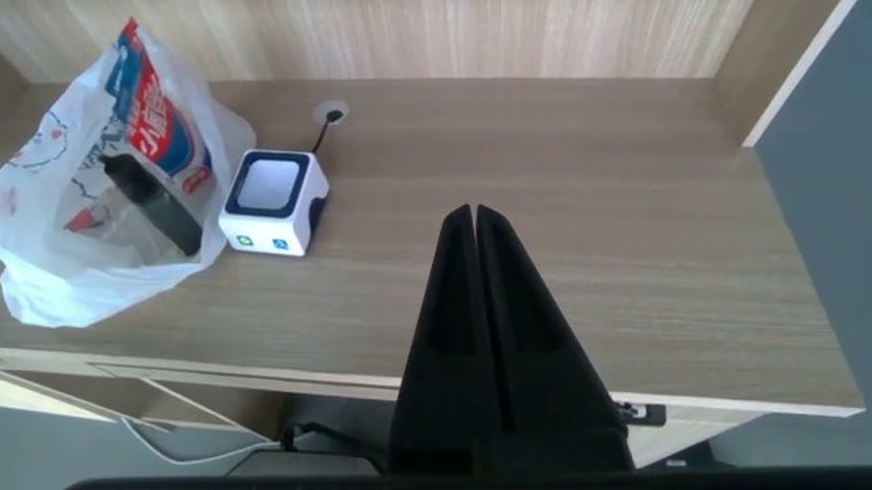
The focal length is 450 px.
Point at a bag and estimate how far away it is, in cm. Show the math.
Position in the image: (89, 257)
Opposite edges: (12, 313), (211, 98)
Size in pixels = √((211 − 12)² + (313 − 98)²) = 293 px
Real size ≈ 32.7 cm
Distance = focal length × real size / size in pixels = 450 × 32.7 / 293 = 50.2 cm
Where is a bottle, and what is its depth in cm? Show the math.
Position in the image: (143, 189)
Opposite edges: (142, 211), (165, 187)
Size in pixels = √((165 − 142)² + (211 − 187)²) = 33 px
Real size ≈ 3.5 cm
Distance = focal length × real size / size in pixels = 450 × 3.5 / 33 = 47.7 cm
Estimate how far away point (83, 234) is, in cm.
54.8
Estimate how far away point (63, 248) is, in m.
0.499
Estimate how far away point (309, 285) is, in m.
0.514
